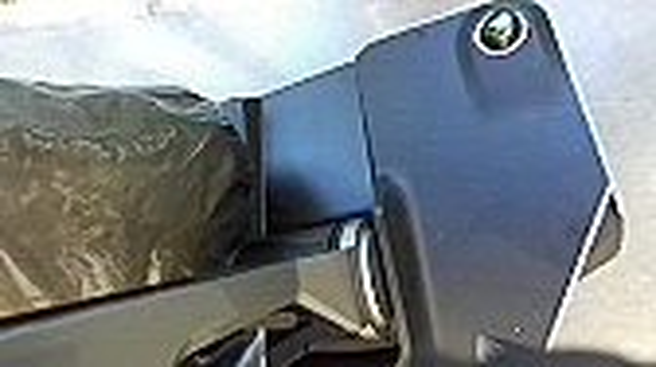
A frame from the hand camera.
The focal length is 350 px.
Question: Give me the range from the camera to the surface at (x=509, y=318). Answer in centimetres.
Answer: Looks like 35.9 centimetres.

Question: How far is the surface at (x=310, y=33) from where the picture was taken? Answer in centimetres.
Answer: Its depth is about 81.8 centimetres.

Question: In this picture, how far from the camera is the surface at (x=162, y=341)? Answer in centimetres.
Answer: Somewhere near 17.2 centimetres.

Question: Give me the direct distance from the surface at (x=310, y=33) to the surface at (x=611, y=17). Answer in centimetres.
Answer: Approximately 56.4 centimetres.

